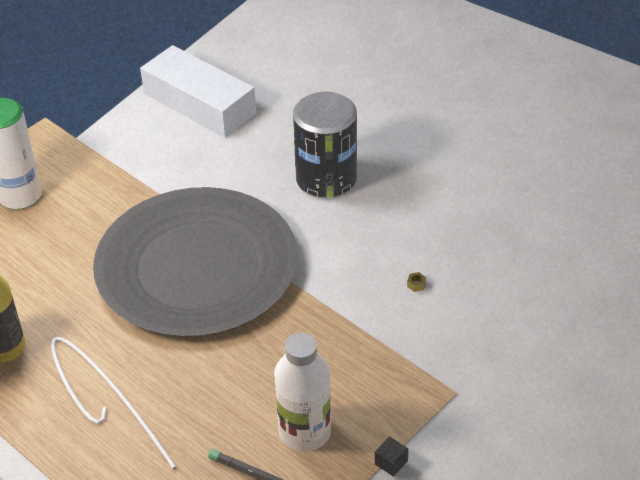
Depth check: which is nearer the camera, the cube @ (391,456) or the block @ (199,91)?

The cube.

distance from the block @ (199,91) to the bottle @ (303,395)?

0.54 m.

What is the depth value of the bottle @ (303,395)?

1.22 m.

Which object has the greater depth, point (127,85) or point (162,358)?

Point (127,85).

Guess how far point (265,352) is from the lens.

1.37 m.

